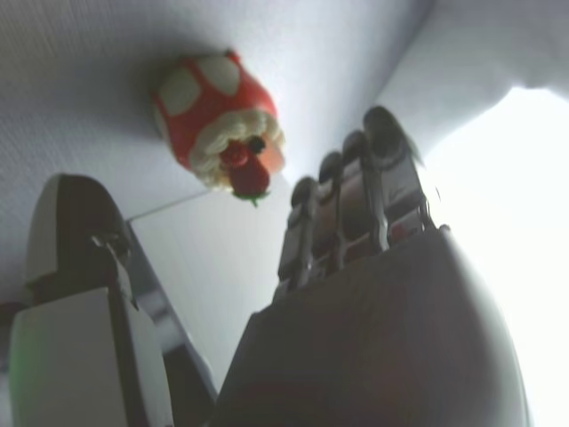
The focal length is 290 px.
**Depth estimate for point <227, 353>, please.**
7.9 in

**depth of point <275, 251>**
10.0 in

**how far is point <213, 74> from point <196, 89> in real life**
0.5 in

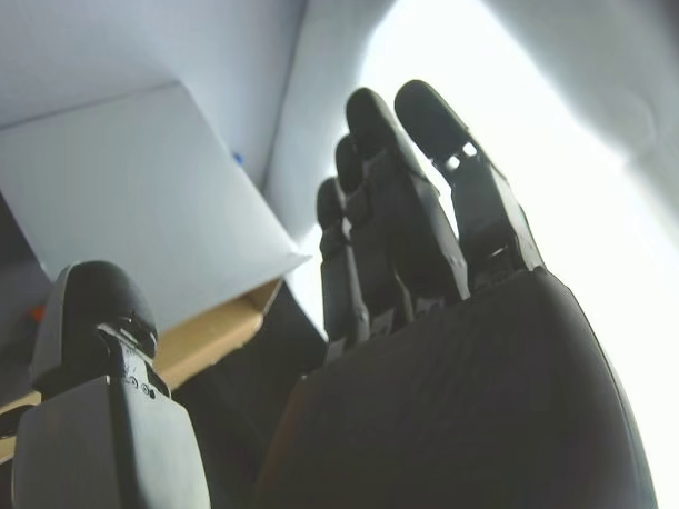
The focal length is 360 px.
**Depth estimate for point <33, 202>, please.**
9.5 in

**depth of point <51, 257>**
9.1 in

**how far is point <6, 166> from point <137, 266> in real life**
4.2 in

